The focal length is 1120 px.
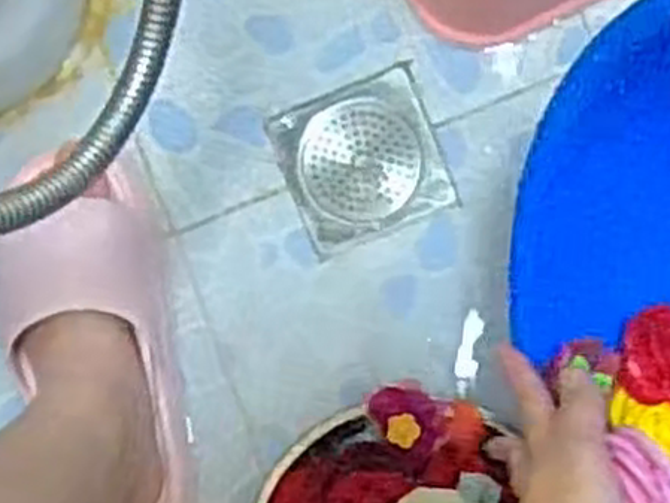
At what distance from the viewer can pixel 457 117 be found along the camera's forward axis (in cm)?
73.0

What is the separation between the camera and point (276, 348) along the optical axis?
2.401ft

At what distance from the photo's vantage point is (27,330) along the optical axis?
2.264 ft

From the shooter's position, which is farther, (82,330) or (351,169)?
(351,169)

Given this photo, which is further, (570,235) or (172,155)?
(172,155)

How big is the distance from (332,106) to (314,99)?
0.013 m

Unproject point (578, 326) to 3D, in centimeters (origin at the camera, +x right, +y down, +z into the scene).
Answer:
(11.4, 3.5, 51.6)

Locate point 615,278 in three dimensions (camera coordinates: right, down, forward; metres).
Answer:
(0.130, 0.012, 0.512)

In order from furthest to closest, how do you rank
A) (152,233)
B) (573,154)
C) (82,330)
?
1. (152,233)
2. (82,330)
3. (573,154)

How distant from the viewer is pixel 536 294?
51.0cm

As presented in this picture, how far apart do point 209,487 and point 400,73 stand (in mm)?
296

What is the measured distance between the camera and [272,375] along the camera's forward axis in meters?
0.729

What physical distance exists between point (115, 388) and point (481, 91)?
0.297 meters

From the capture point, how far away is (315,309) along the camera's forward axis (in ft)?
2.409

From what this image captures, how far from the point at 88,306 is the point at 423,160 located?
0.766 ft

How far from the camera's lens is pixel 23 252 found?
2.263 feet

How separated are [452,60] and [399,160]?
2.86 inches

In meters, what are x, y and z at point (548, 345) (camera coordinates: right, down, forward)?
(0.100, 0.044, 0.516)

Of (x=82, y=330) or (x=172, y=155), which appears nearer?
(x=82, y=330)

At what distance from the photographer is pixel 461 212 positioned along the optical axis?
72.9 centimetres

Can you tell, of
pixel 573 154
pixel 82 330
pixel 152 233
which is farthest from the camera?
pixel 152 233

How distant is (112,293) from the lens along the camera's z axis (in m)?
0.715

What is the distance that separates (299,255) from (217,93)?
12.8 cm
